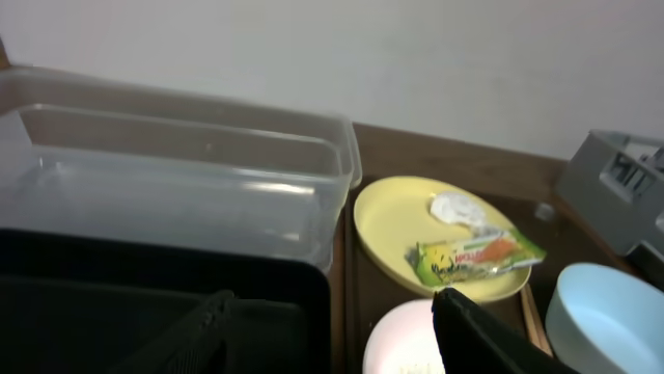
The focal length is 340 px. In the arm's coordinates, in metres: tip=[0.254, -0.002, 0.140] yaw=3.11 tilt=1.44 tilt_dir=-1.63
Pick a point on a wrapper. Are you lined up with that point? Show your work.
Wrapper: pixel (454, 208)
Where the gripper would land, going straight down: below the picture
Gap right in the picture ≈ 0.166 m
Gap up in the picture ≈ 0.247 m
Picture right, in the arm's axes = (cos(yaw), sin(yaw)) = (cos(3.11), sin(3.11)) = (-1.000, 0.032)
Picture up, in the arm's axes = (-sin(yaw), cos(yaw)) = (-0.032, -1.000)
Move = gap right × picture right + gap up × picture up = 0.166 × (-1.000, 0.032) + 0.247 × (-0.032, -1.000) = (-0.174, -0.242) m
Goal = tip + move = (0.254, -0.002) + (-0.174, -0.242) = (0.080, -0.244) m
Distance to move = √((-0.174)² + (-0.242)²) = 0.298 m
Lined up (within 0.02 m)? 0.298 ≥ 0.02, so no
